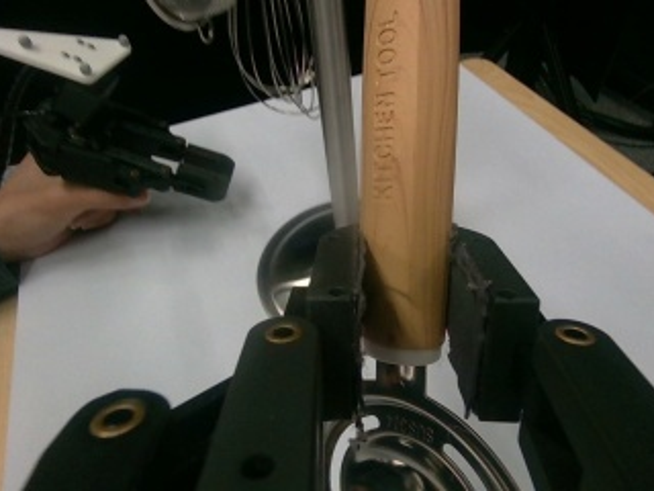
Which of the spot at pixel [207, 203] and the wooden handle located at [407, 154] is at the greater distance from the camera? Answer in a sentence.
As for the spot at pixel [207, 203] and the wooden handle located at [407, 154], the farther away is the spot at pixel [207, 203].
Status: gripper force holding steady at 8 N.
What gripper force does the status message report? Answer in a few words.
8 N
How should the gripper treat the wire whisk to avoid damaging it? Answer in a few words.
Avoid squeezing its thin wires
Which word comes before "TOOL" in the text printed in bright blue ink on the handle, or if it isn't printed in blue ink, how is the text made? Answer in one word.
Engraved
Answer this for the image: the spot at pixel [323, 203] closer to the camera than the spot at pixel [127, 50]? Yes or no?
No
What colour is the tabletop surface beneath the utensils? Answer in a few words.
White, with light wood edges
